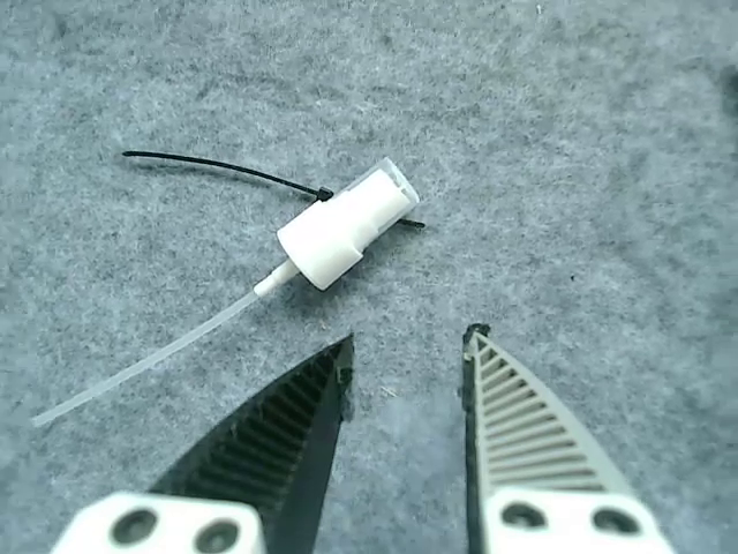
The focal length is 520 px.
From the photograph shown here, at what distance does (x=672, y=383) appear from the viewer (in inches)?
5.89

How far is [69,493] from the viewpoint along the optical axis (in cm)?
17.6

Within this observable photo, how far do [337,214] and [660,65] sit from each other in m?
0.111

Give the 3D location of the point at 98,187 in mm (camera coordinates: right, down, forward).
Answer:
(-98, -32, 190)

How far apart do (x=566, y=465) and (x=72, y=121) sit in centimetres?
20.2

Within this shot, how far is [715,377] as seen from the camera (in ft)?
0.485

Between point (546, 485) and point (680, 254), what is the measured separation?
10.3 cm

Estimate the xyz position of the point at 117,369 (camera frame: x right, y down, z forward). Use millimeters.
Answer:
(-86, 32, 179)

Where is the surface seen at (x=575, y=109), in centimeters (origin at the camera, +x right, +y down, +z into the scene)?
(6.5, -5.3, 16.5)

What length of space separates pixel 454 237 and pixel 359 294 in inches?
1.41

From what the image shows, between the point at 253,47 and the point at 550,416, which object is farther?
the point at 253,47

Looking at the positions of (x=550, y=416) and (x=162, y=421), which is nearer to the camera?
(x=550, y=416)

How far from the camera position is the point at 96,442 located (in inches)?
6.98

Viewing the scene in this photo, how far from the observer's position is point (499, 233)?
0.163 metres

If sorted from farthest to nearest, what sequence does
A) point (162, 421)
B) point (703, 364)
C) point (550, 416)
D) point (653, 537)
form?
point (162, 421), point (703, 364), point (550, 416), point (653, 537)

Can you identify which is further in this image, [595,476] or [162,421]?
[162,421]

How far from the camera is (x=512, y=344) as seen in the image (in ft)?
0.519

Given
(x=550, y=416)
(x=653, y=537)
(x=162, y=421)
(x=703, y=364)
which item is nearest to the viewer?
(x=653, y=537)

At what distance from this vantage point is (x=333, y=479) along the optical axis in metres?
0.162

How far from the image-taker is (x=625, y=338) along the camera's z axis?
6.03 inches

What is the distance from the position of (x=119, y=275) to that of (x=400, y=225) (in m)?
0.101

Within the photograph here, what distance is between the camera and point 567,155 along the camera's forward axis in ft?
0.535

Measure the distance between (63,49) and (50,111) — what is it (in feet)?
0.084
